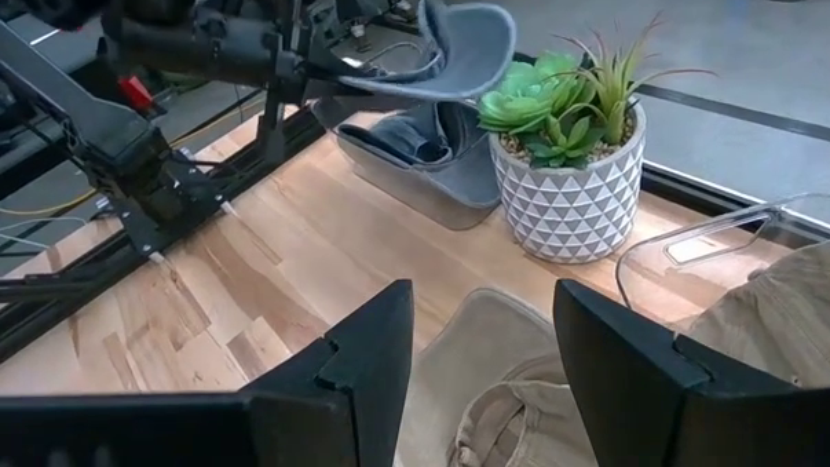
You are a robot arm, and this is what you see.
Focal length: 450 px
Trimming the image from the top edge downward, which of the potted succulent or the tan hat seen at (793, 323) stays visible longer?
the tan hat

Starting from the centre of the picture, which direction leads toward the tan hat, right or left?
right

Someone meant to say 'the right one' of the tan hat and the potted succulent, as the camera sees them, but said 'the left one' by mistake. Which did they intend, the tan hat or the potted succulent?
the tan hat

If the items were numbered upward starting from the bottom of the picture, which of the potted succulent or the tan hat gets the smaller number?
the tan hat

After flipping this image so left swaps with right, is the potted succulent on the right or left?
left

